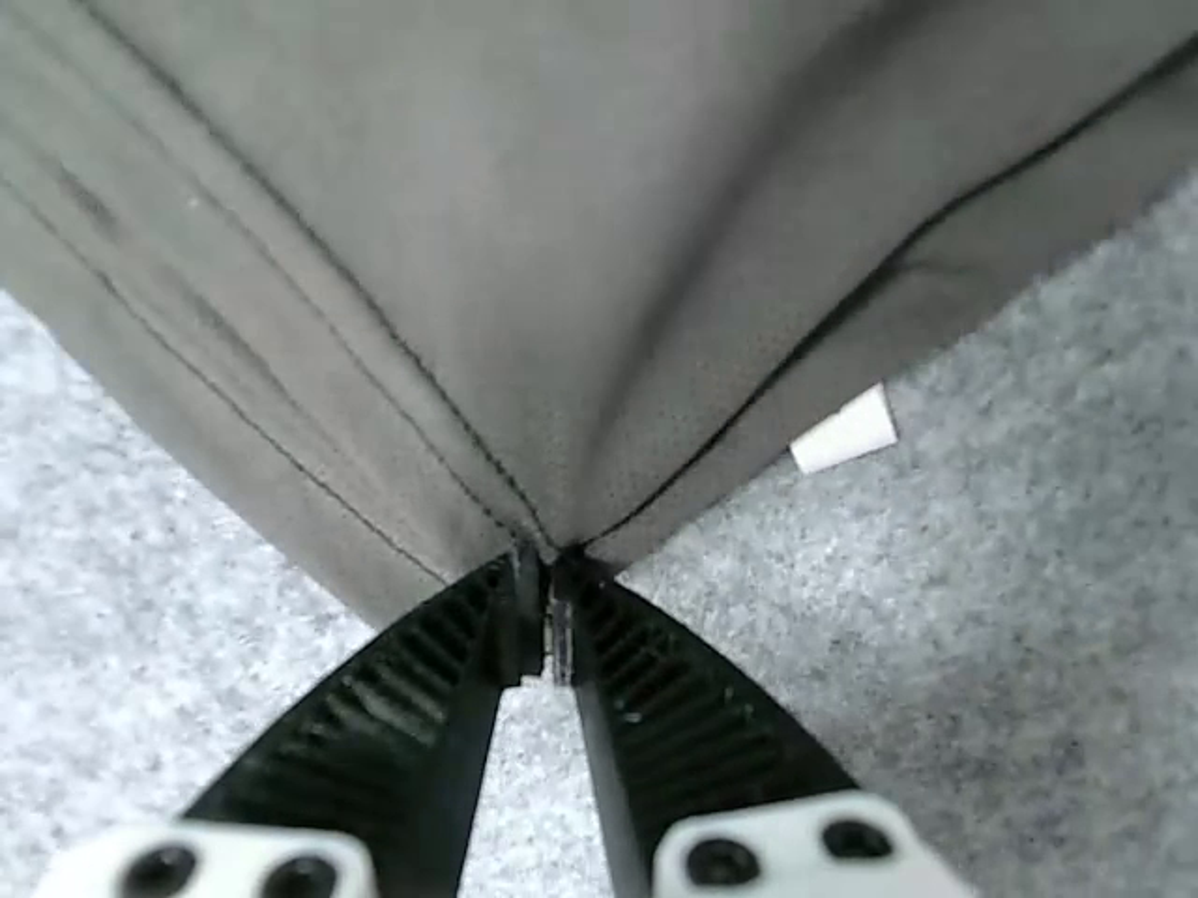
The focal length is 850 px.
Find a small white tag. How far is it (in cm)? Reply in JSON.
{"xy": [843, 431], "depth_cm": 11.8}
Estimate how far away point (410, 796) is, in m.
0.10
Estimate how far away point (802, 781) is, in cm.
10.2
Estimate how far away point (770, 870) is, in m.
0.09
